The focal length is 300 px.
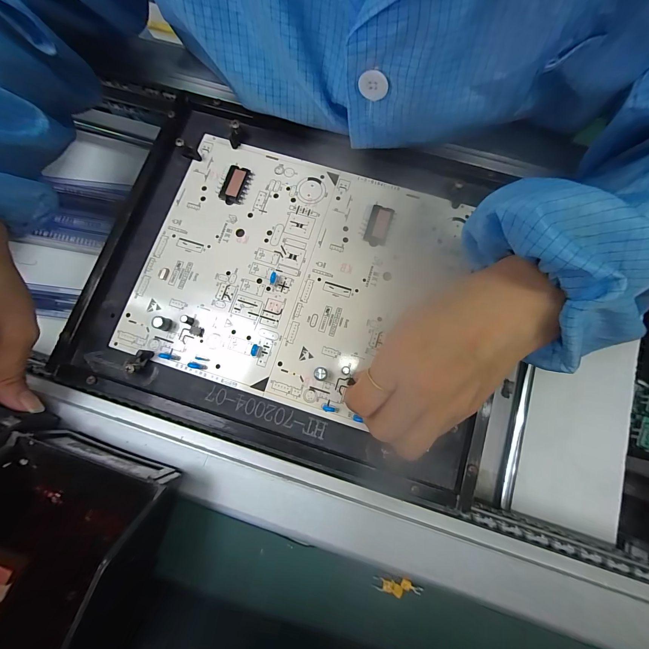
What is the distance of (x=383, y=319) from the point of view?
0.791 feet

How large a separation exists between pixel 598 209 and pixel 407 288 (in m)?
0.12

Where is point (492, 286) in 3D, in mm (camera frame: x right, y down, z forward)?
(96, -22, 171)

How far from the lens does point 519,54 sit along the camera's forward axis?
16.7 cm

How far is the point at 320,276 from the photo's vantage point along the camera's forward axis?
0.25 metres

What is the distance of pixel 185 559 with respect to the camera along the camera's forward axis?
0.21 meters

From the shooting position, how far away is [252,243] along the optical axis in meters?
0.26

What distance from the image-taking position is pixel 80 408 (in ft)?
0.74

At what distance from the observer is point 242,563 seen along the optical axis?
211mm

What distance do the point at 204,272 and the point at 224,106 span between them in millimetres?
158

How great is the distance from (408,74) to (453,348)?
0.17 metres

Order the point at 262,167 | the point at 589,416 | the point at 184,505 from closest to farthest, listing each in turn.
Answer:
1. the point at 184,505
2. the point at 262,167
3. the point at 589,416

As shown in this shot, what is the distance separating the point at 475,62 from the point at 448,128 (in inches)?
1.48

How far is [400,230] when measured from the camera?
0.837 ft

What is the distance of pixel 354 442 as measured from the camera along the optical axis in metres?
0.22

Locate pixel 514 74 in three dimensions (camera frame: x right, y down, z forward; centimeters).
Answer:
(11.0, -14.6, 17.4)

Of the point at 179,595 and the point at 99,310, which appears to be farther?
the point at 99,310

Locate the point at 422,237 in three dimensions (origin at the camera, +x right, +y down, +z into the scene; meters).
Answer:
(0.084, -0.075, 0.256)

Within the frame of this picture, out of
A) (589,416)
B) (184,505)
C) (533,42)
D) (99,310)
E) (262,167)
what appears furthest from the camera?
(589,416)

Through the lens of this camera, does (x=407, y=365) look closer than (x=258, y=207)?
Yes

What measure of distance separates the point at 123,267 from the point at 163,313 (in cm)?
5.5

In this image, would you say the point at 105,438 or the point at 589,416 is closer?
the point at 105,438

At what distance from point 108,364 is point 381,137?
0.921 feet
